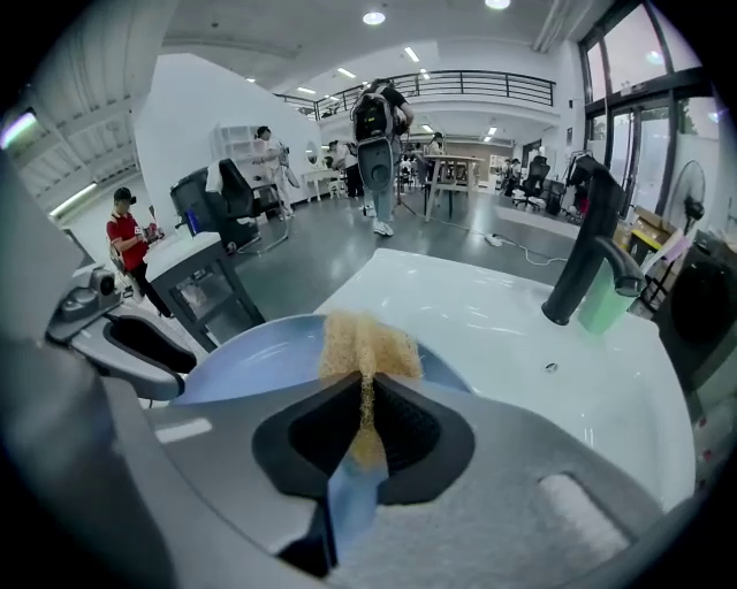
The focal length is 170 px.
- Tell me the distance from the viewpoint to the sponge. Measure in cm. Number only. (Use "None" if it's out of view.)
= 11.0
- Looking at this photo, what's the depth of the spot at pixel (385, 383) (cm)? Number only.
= 8.9
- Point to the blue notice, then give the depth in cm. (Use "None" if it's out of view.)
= None
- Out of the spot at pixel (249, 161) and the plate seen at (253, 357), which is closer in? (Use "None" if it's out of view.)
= plate seen at (253, 357)
